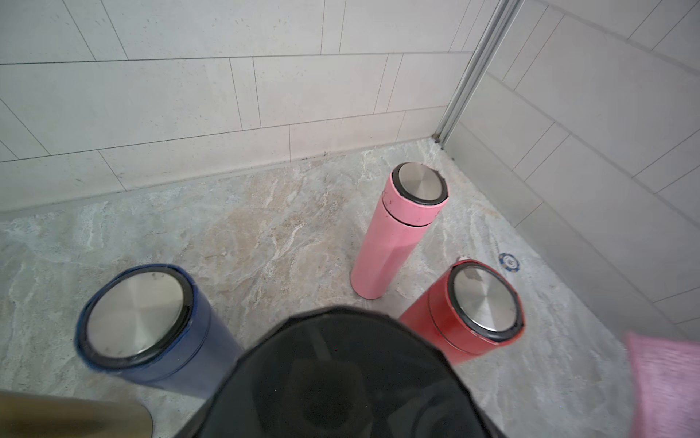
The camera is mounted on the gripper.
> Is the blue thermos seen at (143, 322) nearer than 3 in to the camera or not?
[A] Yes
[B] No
B
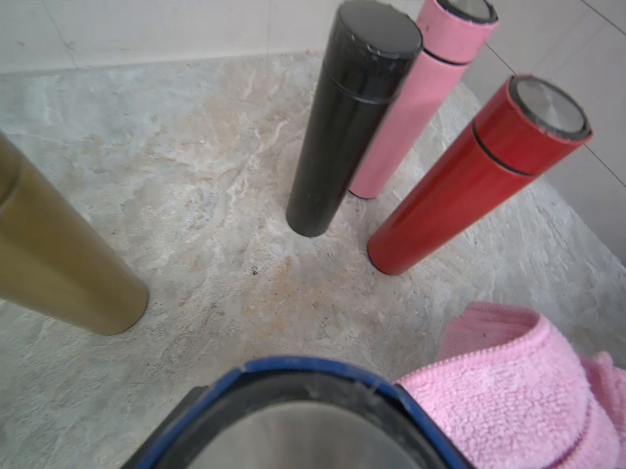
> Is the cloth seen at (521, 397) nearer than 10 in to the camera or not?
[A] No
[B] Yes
B
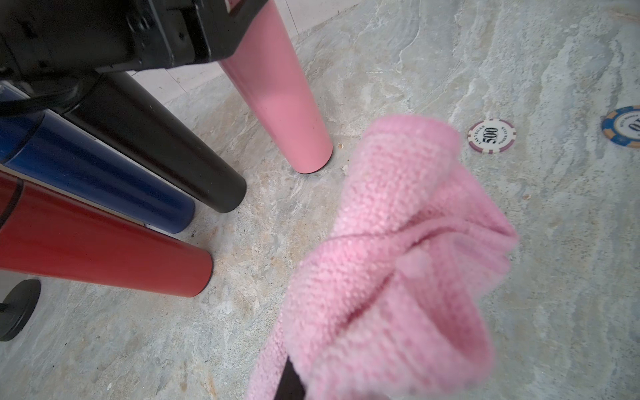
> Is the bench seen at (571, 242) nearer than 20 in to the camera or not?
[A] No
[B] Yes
B
